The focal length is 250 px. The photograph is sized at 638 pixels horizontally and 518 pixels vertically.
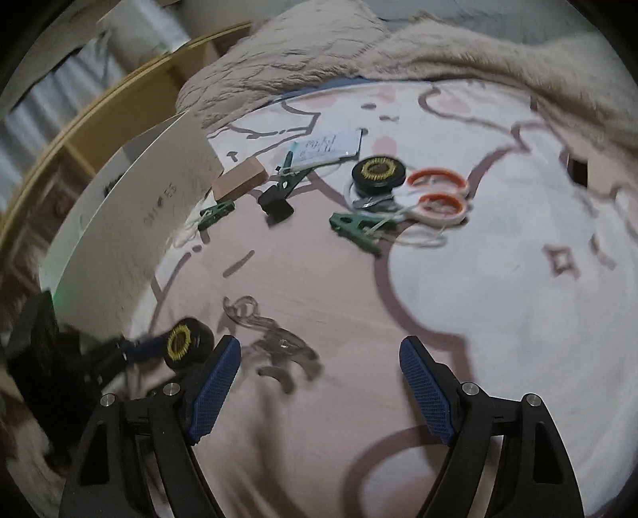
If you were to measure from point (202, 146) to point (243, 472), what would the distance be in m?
0.368

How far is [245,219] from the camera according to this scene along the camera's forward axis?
24.9cm

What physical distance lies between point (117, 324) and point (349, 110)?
423 millimetres

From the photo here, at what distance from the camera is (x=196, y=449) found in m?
0.129

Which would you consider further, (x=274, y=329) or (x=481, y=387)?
(x=274, y=329)

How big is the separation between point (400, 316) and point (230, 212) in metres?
0.222

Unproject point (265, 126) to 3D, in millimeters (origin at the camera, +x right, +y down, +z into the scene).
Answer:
(-100, -268, 379)

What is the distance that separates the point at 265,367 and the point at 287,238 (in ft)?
0.359

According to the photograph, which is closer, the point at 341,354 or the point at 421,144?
the point at 341,354

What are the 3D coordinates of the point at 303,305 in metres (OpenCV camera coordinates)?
(-0.012, 0.021, 0.169)

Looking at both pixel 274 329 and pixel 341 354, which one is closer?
pixel 341 354

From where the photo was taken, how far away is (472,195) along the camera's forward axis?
16.7 cm

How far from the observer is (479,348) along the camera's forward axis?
0.375ft

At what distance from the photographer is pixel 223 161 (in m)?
0.352

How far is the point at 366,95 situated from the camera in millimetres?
309

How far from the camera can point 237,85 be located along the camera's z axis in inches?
16.44

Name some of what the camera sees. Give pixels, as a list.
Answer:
- clear plastic eyelash curler (275, 339)

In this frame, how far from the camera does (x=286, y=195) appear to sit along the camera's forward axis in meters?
0.242
